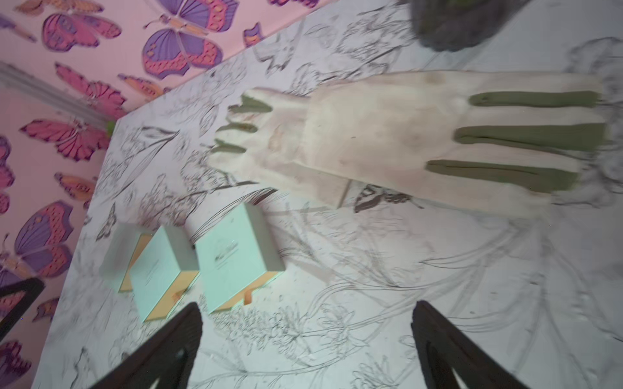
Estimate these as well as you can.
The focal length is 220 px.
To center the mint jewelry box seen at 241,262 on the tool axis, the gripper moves 7.6 cm left and 9.3 cm down.
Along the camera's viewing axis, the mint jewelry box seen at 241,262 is 25.0 cm out.
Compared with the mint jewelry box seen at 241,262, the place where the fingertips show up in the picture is lower.
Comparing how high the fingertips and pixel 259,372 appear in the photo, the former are higher.
